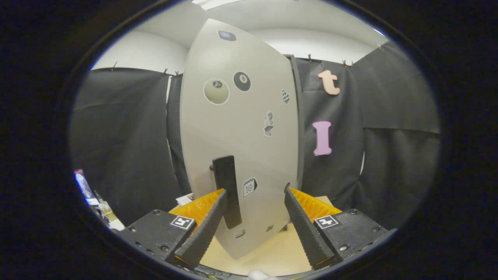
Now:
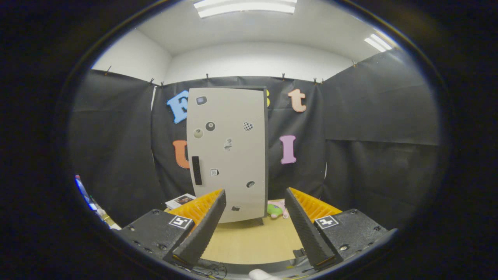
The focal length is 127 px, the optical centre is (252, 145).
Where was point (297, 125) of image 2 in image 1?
[331, 110]
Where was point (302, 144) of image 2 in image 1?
[338, 133]
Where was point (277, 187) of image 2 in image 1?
[307, 183]
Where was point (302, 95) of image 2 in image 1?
[334, 77]
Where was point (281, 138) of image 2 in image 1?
[314, 124]
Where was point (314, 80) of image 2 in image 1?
[343, 62]
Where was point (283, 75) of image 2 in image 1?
[309, 56]
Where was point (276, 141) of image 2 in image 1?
[309, 127]
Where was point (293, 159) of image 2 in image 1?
[328, 150]
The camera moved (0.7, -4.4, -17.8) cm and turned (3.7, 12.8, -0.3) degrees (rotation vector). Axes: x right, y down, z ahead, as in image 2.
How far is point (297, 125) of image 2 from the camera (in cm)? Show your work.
Same point in image 1: (331, 110)
Lens distortion: too large to triangulate
Depth ≈ 119.2 cm
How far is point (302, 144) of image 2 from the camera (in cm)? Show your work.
Same point in image 1: (338, 133)
Lens distortion: too large to triangulate
Depth ≈ 121.3 cm
